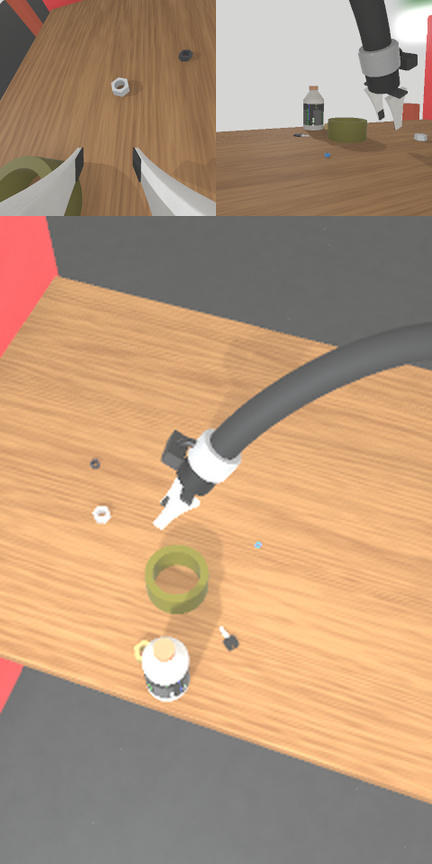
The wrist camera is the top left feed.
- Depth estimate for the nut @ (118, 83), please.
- 21.0 centimeters.
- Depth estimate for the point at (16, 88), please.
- 29.4 centimeters.
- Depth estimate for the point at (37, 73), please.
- 29.6 centimeters.
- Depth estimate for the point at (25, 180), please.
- 17.3 centimeters.
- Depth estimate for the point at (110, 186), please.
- 15.3 centimeters.
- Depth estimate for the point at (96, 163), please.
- 16.9 centimeters.
